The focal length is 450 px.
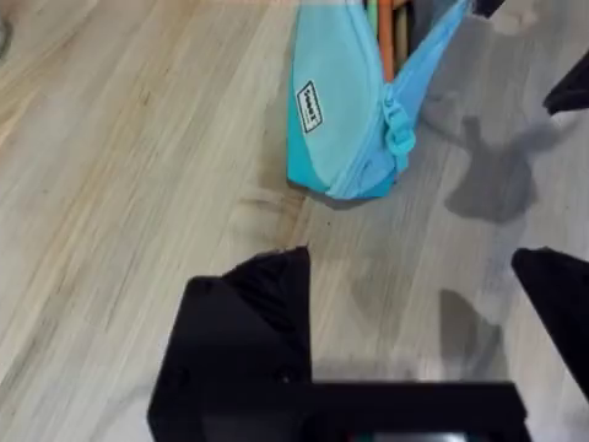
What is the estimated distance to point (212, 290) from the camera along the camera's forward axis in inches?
5.74

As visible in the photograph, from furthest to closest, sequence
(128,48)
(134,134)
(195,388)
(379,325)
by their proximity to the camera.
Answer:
(128,48)
(134,134)
(379,325)
(195,388)

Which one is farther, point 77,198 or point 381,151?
point 77,198

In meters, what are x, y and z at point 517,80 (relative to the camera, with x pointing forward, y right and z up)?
(0.365, 0.185, 0.117)

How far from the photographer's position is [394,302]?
0.995 ft

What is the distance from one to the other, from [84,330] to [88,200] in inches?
3.65

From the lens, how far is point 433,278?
0.31 meters

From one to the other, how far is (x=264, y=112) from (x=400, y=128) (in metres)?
0.13

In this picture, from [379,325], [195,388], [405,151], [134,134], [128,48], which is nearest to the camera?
[195,388]

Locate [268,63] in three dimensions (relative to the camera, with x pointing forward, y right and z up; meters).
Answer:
(0.370, -0.021, 0.130)

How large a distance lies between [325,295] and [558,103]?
0.18 metres

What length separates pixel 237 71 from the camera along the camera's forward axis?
1.205ft

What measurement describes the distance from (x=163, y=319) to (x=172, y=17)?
25.4 cm

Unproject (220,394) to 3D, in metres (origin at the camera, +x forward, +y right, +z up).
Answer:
(0.107, -0.018, -0.041)

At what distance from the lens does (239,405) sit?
10.3cm

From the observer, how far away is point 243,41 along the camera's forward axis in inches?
14.88

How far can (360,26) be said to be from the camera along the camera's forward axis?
0.27m

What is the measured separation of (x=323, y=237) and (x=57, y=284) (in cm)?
18.4

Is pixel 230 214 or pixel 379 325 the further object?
pixel 230 214

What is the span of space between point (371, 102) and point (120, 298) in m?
0.21

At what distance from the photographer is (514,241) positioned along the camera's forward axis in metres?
0.32

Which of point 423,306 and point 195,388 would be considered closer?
point 195,388

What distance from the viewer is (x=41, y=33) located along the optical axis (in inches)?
14.96
